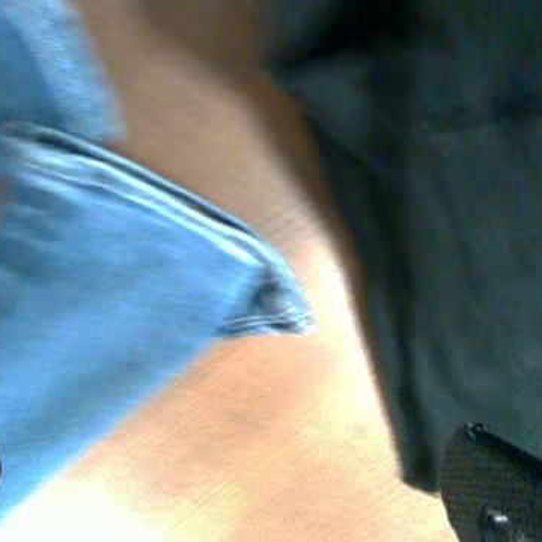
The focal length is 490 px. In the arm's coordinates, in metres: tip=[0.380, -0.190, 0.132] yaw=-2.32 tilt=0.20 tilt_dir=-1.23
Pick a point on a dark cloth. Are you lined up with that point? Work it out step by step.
Dark cloth: pixel (505, 113)
Spot straight below the gripper: (192, 271)
Gap right in the image ≈ 0.089 m
Gap up in the image ≈ 0.066 m
Image right, in the arm's axes = (cos(yaw), sin(yaw)) = (cos(-2.32), sin(-2.32)) = (-0.681, -0.732)
Image up, in the arm's axes = (-sin(yaw), cos(yaw)) = (0.732, -0.681)
Move = gap right × image right + gap up × image up = 0.089 × (-0.681, -0.732) + 0.066 × (0.732, -0.681) = (-0.012, -0.110) m
Goal = tip + move = (0.380, -0.190) + (-0.012, -0.110) = (0.368, -0.300) m
Distance to move = √((-0.012)² + (-0.110)²) = 0.111 m
Lined up (within 0.02 m)? 0.111 ≥ 0.02, so no
